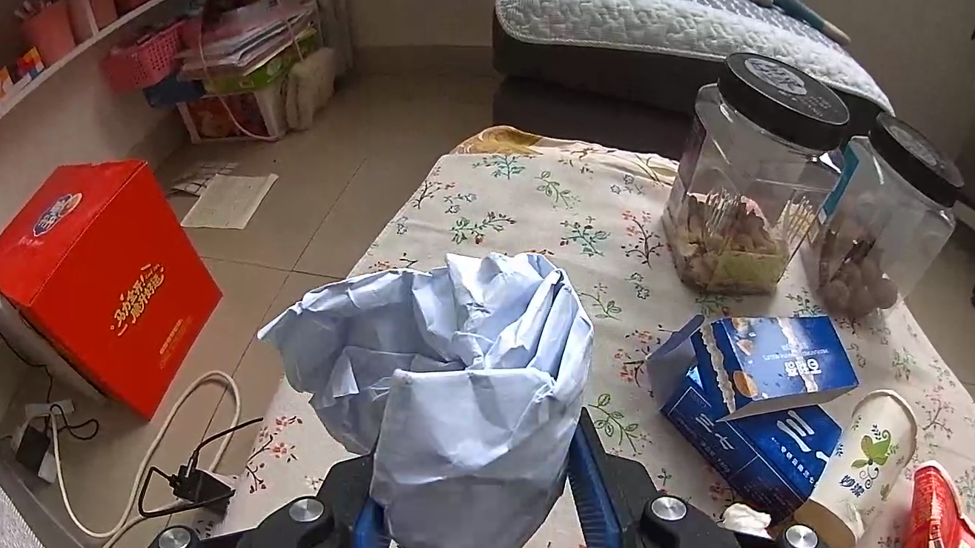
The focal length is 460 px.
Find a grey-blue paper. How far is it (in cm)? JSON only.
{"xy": [453, 374], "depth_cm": 7.7}
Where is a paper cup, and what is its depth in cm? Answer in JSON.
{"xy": [849, 471], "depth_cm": 17.9}
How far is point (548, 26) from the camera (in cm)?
48.2
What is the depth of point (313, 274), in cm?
70.0
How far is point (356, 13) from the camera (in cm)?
101.4
